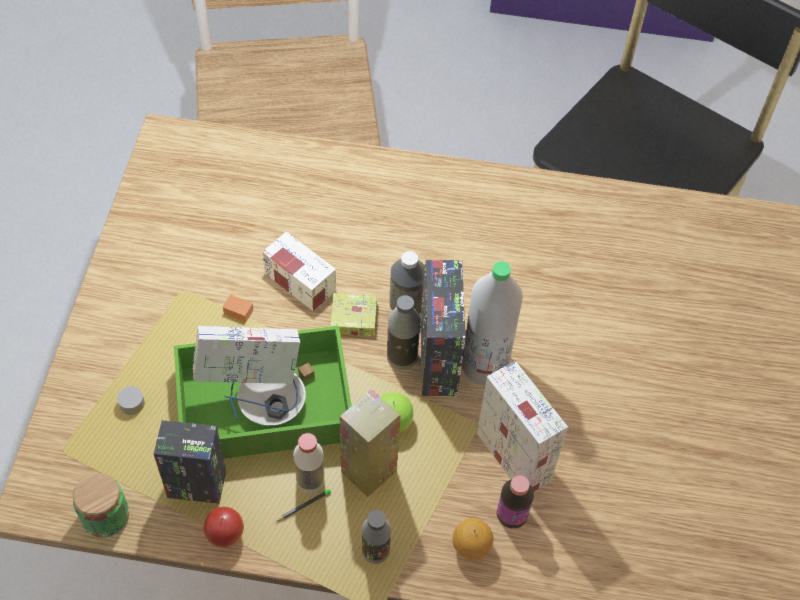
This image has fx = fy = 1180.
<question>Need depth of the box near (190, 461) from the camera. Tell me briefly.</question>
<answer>1.91 metres, roughly.</answer>
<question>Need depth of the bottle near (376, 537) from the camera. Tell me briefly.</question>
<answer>1.90 metres, roughly.</answer>
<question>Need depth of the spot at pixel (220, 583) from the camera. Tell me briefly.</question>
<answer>2.71 metres, roughly.</answer>
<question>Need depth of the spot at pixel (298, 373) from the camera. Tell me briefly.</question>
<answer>2.18 metres, roughly.</answer>
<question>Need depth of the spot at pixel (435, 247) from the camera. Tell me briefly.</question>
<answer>2.36 metres, roughly.</answer>
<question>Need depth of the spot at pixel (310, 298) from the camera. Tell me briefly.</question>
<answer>2.24 metres, roughly.</answer>
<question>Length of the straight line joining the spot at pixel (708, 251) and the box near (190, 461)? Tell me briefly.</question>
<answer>Roughly 1.13 metres in a straight line.</answer>
